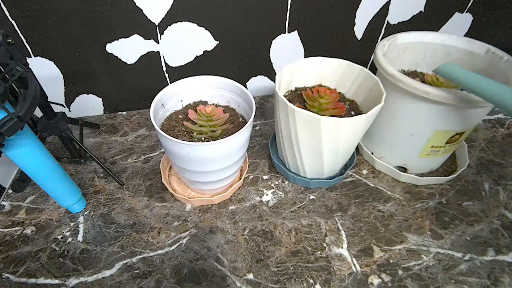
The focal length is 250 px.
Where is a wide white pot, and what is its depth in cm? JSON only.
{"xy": [317, 140], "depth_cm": 31.0}
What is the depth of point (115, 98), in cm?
51.5
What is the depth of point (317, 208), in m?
0.355
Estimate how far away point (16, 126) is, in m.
0.232
